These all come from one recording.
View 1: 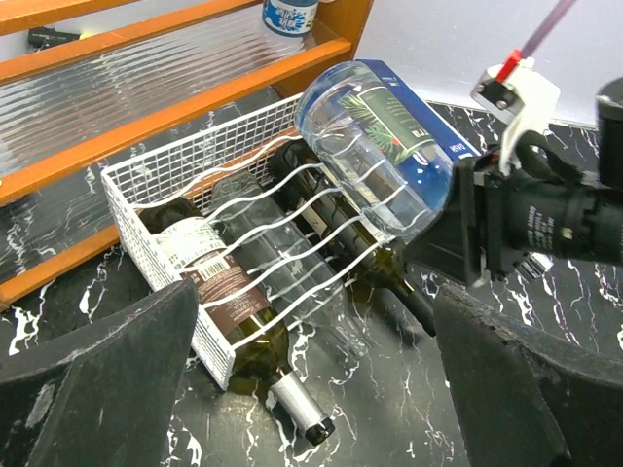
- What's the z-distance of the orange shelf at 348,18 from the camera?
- Seen from the camera, the orange shelf at 348,18 lies at a depth of 52 cm.
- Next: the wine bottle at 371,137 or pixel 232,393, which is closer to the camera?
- Comparing the wine bottle at 371,137 and pixel 232,393, the smaller distance from the camera belongs to the wine bottle at 371,137.
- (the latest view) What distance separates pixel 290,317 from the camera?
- Relative to the camera, pixel 290,317 sits at a depth of 50 cm.
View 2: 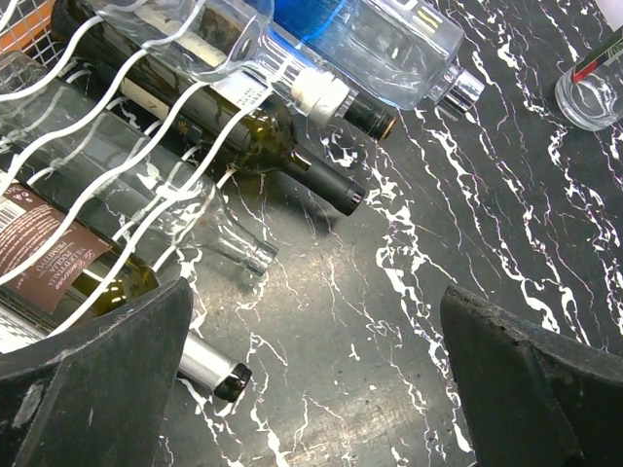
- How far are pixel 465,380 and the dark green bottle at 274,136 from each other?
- The distance from pixel 465,380 to the dark green bottle at 274,136 is 28 cm.
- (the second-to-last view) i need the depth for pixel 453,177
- Measured from the camera, pixel 453,177 is 31 cm away.
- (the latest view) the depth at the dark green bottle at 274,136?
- From the lens, the dark green bottle at 274,136 is about 36 cm away.
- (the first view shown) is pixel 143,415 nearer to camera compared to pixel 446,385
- yes
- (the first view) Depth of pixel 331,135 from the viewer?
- The camera sees pixel 331,135 at a depth of 40 cm.
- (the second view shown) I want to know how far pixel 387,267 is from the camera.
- Pixel 387,267 lies at roughly 42 cm from the camera.
